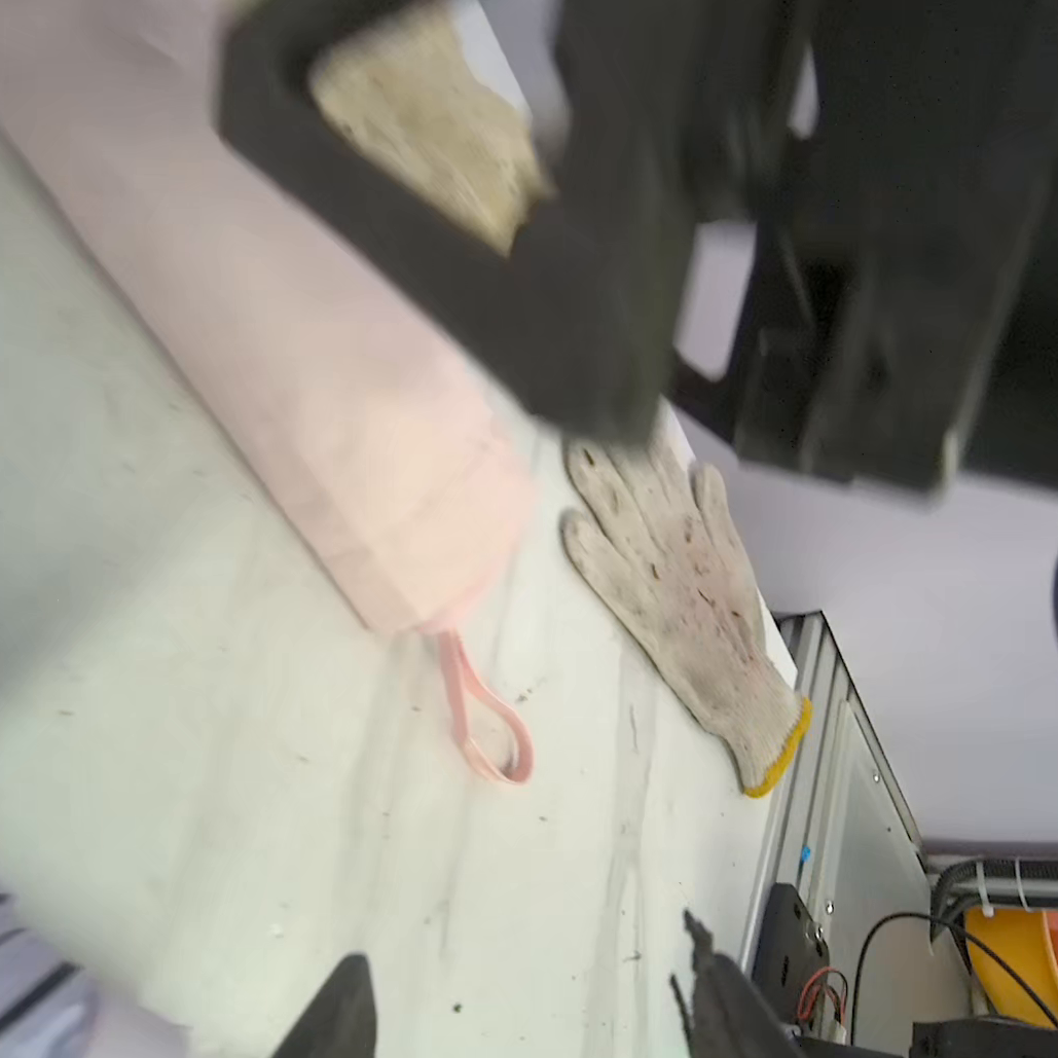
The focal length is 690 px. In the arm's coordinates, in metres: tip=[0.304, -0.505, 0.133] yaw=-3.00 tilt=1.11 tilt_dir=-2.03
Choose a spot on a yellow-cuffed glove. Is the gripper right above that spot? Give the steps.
Yellow-cuffed glove: pixel (687, 591)
Spot straight below the gripper: (196, 949)
Gap right in the image ≈ 0.221 m
Gap up in the image ≈ 0.148 m
Image right, in the arm's axes = (cos(yaw), sin(yaw)) = (cos(-3.00), sin(-3.00)) = (-0.990, -0.141)
Image up, in the arm's axes = (-sin(yaw), cos(yaw)) = (0.141, -0.990)
Move = gap right * image right + gap up * image up = 0.221 * (-0.990, -0.141) + 0.148 * (0.141, -0.990) = (-0.198, -0.178) m
Goal = tip + move = (0.304, -0.505) + (-0.198, -0.178) = (0.106, -0.683) m
Distance to move = sqrt((-0.198)^2 + (-0.178)^2) = 0.266 m
Lined up (within 0.02 m)? 0.266 >= 0.02, so no
